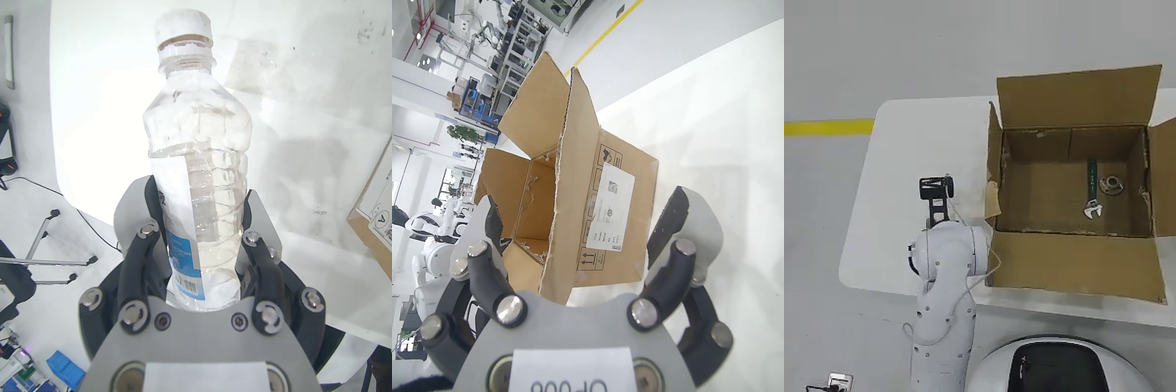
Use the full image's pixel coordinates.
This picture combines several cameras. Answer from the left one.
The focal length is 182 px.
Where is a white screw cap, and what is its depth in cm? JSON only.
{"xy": [183, 25], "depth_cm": 8.5}
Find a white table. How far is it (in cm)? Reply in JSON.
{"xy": [308, 106], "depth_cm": 16.9}
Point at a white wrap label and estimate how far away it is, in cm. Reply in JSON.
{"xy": [178, 234], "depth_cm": 10.8}
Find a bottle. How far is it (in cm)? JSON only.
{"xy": [199, 145], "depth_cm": 8.9}
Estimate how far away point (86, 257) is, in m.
1.443
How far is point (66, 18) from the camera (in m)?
0.227
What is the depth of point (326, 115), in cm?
16.6
